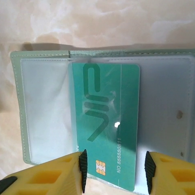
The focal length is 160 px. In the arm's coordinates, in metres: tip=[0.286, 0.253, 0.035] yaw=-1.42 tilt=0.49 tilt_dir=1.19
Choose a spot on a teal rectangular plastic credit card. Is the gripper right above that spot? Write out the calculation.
Teal rectangular plastic credit card: pixel (107, 122)
Spot straight below the gripper: (126, 146)
Offset right in the picture ≈ -0.015 m
Offset up in the picture ≈ 0.015 m
Picture right, in the arm's axes = (cos(yaw), sin(yaw)) = (cos(-1.42), sin(-1.42)) = (0.150, -0.989)
Picture up, in the arm's axes = (-sin(yaw), cos(yaw)) = (0.989, 0.150)
Move = offset right * picture right + offset up * picture up = -0.015 * (0.150, -0.989) + 0.015 * (0.989, 0.150) = (0.013, 0.017) m
Goal = tip + move = (0.286, 0.253) + (0.013, 0.017) = (0.299, 0.270) m
Distance to move = sqrt(0.013^2 + 0.017^2) = 0.021 m
Lined up (within 0.02 m)? 0.021 >= 0.02, so no
